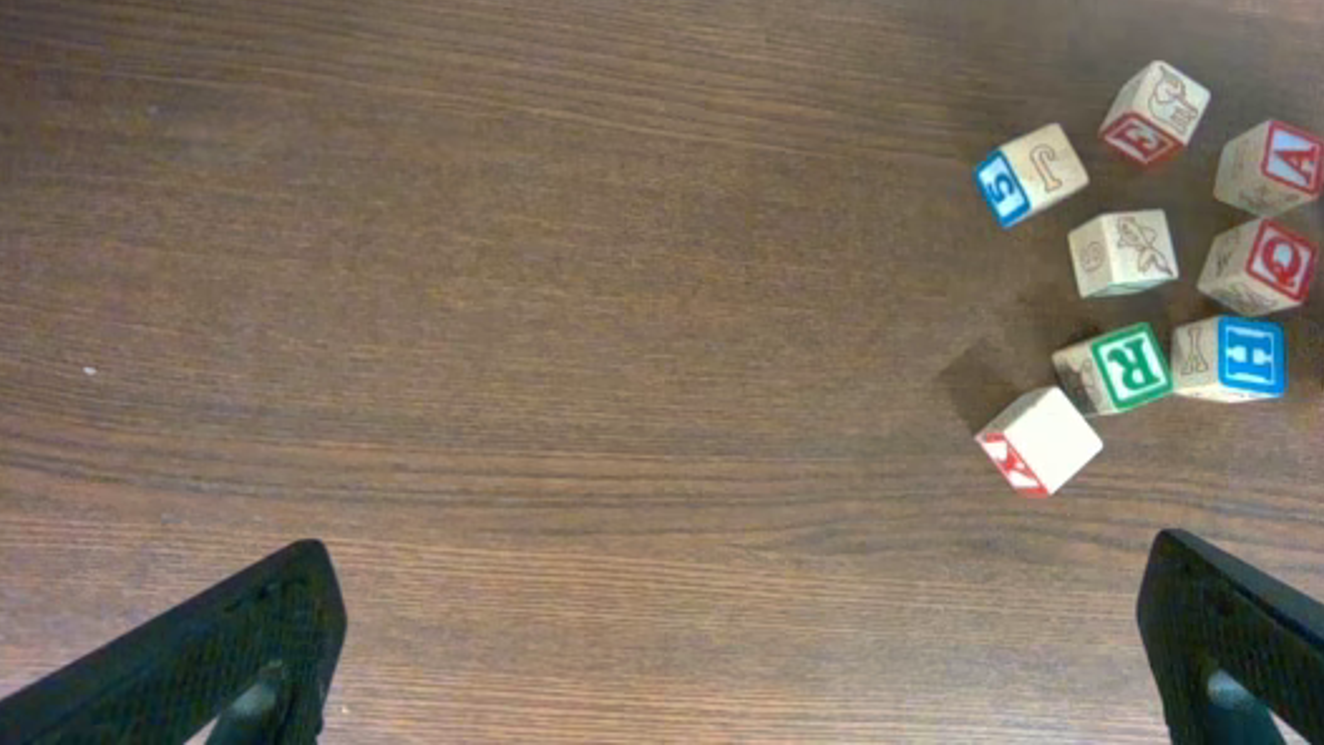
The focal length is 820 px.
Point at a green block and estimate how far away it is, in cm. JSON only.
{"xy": [1128, 356], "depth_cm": 33.1}
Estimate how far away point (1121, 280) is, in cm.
33.9
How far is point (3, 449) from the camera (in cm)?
29.6
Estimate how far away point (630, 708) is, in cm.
30.4
